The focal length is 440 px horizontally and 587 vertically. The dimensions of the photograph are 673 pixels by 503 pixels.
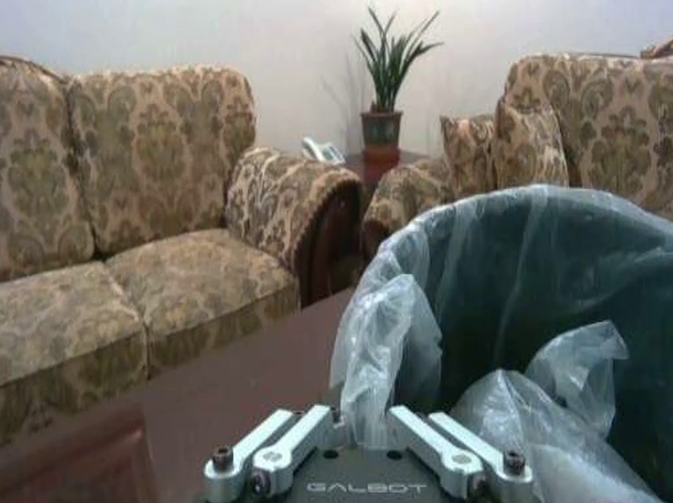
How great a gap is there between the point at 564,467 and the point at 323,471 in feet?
0.419

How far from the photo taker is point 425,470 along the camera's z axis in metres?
0.141

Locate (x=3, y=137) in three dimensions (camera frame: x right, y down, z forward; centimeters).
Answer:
(-117.2, -30.0, 149.8)

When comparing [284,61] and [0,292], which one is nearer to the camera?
[0,292]

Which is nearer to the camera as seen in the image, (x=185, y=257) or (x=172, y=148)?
(x=185, y=257)

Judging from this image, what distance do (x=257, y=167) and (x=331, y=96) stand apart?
3.261 feet

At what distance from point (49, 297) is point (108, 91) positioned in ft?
2.204

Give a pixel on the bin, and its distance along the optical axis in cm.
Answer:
[564, 265], 27.4 cm

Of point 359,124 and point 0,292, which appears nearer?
point 0,292

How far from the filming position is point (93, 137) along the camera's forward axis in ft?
5.463

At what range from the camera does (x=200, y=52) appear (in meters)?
2.169

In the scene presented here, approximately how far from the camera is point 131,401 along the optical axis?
0.865 metres

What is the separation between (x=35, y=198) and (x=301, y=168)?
977 mm

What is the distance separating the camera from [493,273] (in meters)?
0.285

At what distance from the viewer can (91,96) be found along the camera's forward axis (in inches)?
65.31

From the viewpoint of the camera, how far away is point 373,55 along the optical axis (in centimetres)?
258.2

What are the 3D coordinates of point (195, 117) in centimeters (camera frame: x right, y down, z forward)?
(-61.4, -43.6, 187.1)

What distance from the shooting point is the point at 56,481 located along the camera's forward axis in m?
0.705
